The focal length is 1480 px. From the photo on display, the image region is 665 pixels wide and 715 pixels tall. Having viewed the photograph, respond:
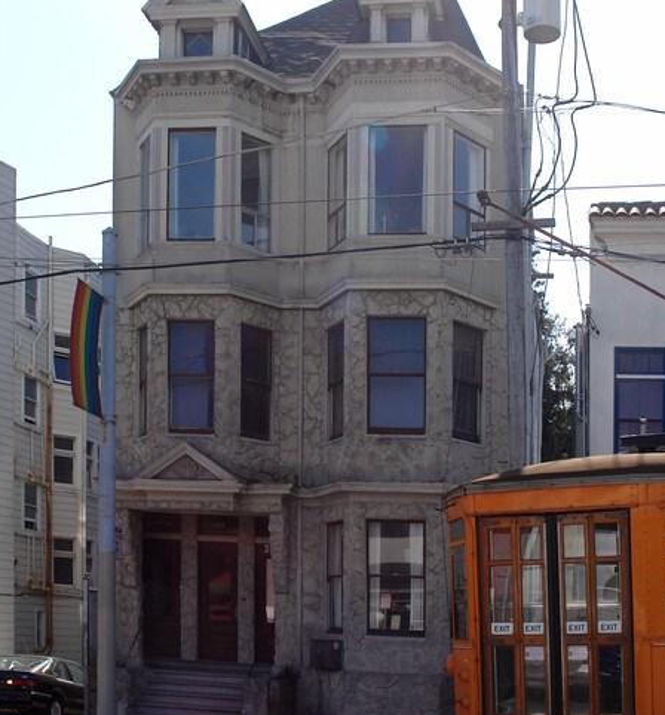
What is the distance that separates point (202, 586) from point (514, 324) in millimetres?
9377

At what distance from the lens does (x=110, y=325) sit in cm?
2149

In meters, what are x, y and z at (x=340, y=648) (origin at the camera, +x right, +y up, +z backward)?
(0.13, -4.50, -23.02)

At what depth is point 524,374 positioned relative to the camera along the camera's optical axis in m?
18.2

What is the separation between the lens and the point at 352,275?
78.1 ft

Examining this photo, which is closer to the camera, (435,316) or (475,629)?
(475,629)

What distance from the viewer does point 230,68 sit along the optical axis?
80.6 feet

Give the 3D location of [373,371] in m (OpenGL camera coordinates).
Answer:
(0.65, -0.22, -23.66)

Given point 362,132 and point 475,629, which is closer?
point 475,629

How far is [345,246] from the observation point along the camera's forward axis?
2408 cm

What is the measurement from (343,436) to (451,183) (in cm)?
443

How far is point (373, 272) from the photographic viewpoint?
23.8m

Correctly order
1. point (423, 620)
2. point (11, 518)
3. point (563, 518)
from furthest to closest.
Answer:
point (11, 518) > point (423, 620) > point (563, 518)

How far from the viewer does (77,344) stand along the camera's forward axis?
21121 mm

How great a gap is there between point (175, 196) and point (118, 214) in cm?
174

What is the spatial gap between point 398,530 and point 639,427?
4472mm

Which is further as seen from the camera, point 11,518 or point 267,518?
point 11,518

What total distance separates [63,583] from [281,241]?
17.3 meters

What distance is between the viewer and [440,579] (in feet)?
75.0

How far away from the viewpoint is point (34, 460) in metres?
37.6

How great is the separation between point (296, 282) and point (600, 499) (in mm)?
12311

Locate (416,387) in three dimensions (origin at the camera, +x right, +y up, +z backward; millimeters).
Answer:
(1333, -483, -23606)

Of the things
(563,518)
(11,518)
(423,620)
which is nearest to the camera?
(563,518)
